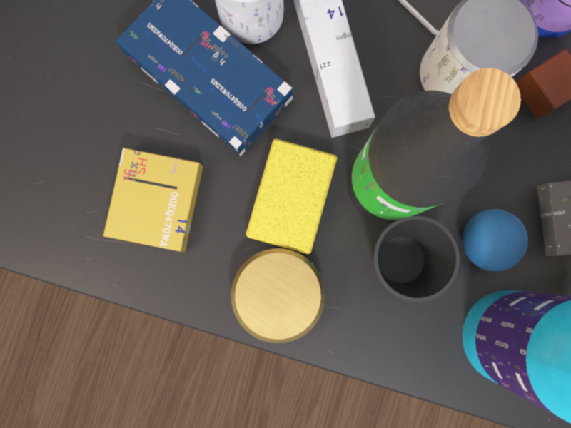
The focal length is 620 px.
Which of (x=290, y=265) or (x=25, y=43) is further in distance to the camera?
(x=25, y=43)

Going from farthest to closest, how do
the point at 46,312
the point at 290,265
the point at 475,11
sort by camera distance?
the point at 46,312 → the point at 290,265 → the point at 475,11

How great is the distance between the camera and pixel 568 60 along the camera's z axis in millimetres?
565

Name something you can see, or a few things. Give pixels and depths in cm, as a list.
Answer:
- ball (494, 240): 53.6 cm
- can (479, 43): 49.5 cm
- cube (547, 85): 56.3 cm

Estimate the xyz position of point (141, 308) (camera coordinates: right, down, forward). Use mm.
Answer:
(-137, 90, 585)

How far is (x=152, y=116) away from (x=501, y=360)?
0.385 m

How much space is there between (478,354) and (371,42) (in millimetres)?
313

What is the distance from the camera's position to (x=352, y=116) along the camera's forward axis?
21.94 inches

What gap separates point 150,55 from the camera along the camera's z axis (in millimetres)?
569

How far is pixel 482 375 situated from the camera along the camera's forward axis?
0.580 metres

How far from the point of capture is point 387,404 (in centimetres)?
141.5

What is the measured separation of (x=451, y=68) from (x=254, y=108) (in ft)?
0.579

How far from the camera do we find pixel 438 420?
141.2 cm

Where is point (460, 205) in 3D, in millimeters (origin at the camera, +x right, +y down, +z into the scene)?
(169, -8, 594)

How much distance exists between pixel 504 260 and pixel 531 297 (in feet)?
0.179

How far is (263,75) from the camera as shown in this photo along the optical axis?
567 mm

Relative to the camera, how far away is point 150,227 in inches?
22.31

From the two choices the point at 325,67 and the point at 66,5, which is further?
the point at 66,5
